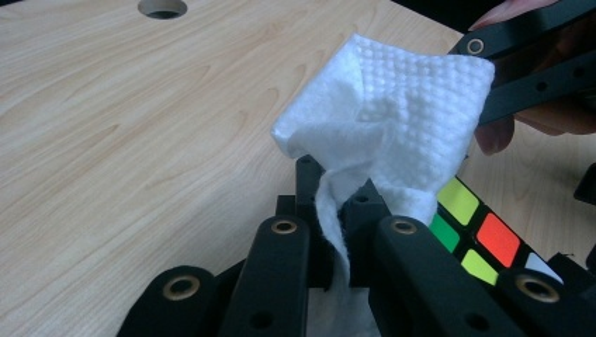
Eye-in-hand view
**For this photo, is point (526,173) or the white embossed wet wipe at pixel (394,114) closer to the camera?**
The white embossed wet wipe at pixel (394,114)

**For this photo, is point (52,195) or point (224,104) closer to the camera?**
Point (52,195)

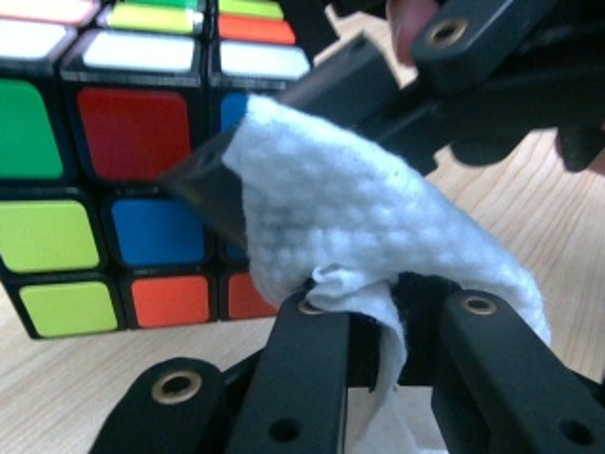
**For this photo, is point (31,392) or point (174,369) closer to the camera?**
Point (174,369)

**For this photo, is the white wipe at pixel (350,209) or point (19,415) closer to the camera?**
The white wipe at pixel (350,209)

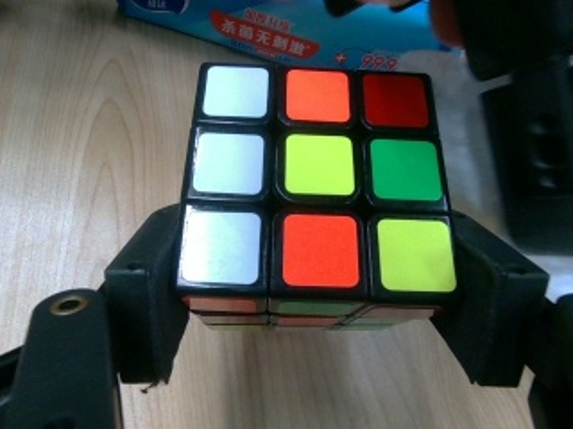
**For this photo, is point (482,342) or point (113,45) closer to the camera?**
Point (482,342)

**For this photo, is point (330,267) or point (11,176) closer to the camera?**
Point (330,267)

